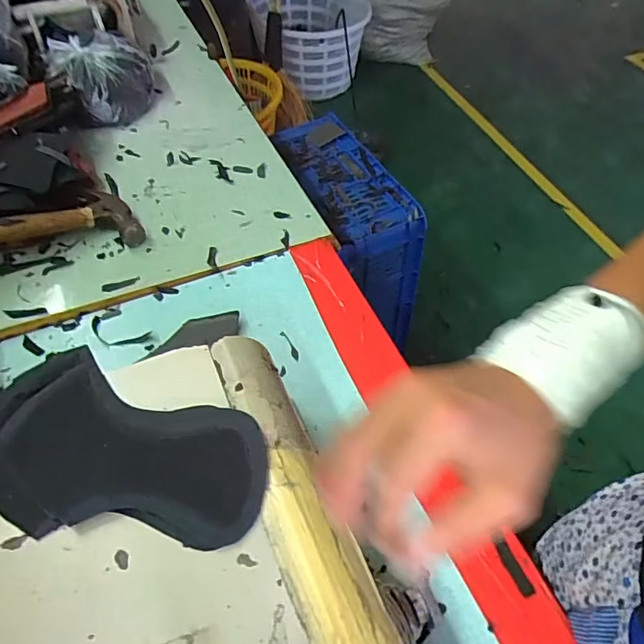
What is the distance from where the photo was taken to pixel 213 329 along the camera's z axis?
56.6 centimetres

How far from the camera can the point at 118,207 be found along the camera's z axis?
66.3 centimetres

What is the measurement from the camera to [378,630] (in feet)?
0.901

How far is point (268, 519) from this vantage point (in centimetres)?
30.1

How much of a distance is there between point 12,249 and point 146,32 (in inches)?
27.63

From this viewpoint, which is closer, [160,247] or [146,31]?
[160,247]

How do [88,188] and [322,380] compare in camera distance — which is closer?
[322,380]

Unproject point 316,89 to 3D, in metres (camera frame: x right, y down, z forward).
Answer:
(-0.028, -1.140, 2.549)

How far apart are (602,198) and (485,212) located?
0.515 metres

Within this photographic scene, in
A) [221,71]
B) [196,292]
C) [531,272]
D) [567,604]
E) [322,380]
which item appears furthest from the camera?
[531,272]

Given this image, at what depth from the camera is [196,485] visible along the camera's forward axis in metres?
0.307

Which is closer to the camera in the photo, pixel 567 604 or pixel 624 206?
pixel 567 604

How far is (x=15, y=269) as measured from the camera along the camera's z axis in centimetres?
63.2

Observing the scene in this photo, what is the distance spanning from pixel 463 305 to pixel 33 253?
1.230 meters

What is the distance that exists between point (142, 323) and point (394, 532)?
0.423 m

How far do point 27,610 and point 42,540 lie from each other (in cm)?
3.5

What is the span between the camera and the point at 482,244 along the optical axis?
1.804m

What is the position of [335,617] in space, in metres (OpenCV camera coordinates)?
(0.007, 0.154, 0.270)

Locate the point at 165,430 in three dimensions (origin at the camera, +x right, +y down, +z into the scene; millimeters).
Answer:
(-100, 69, 331)

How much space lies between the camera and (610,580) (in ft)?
1.110

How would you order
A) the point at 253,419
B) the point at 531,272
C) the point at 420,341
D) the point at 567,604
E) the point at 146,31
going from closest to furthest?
the point at 253,419 < the point at 567,604 < the point at 146,31 < the point at 420,341 < the point at 531,272

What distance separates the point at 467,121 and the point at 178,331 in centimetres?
214.5

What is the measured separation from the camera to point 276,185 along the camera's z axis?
2.396 ft
